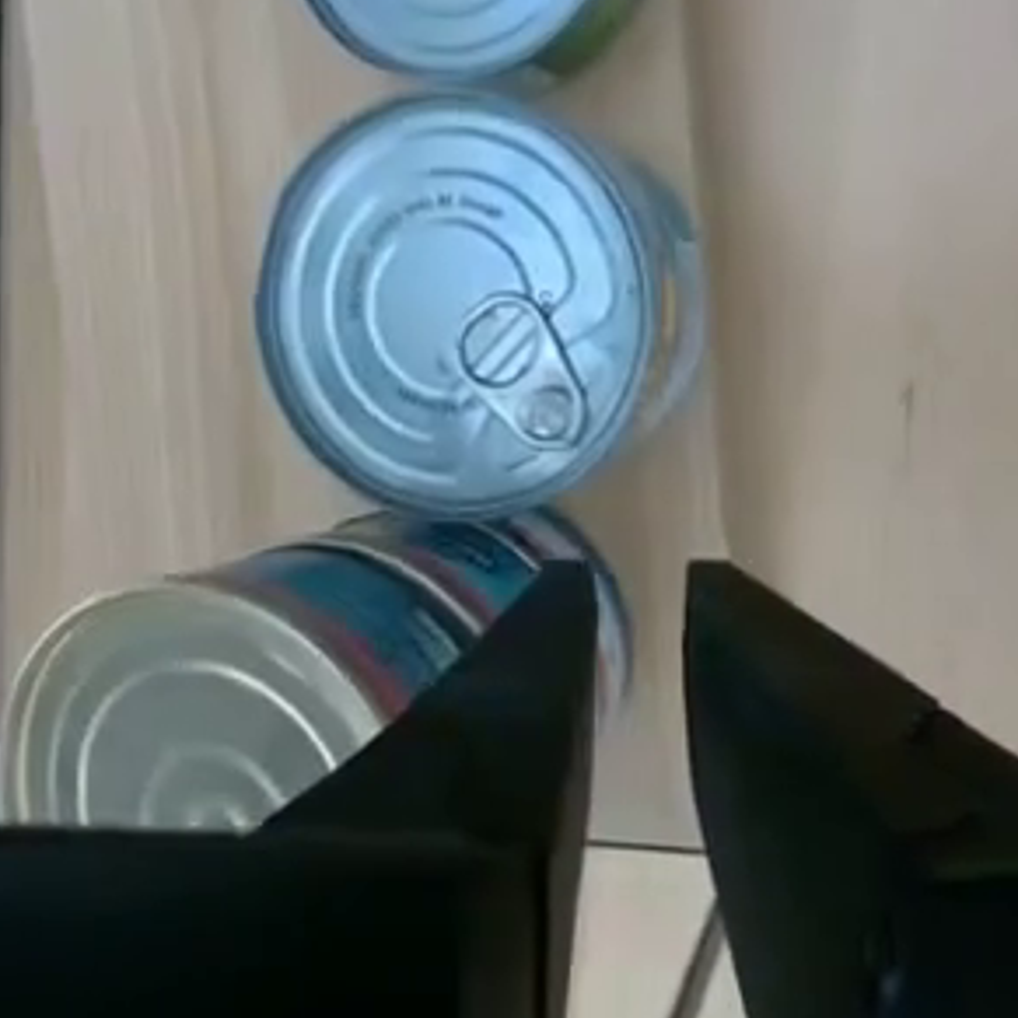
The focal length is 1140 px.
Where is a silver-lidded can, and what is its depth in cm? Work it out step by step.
Location: (481, 281)
Endpoints: (381, 503), (567, 130)
Size in pixels = sqrt((567 - 381)^2 + (503 - 130)^2) = 417 px
Real size ≈ 8.3 cm
Depth = focal length * real size / size in pixels = 1140 * 8.3 / 417 = 22.7 cm
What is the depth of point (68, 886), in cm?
3.5
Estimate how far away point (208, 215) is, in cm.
31.7
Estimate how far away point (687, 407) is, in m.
0.28
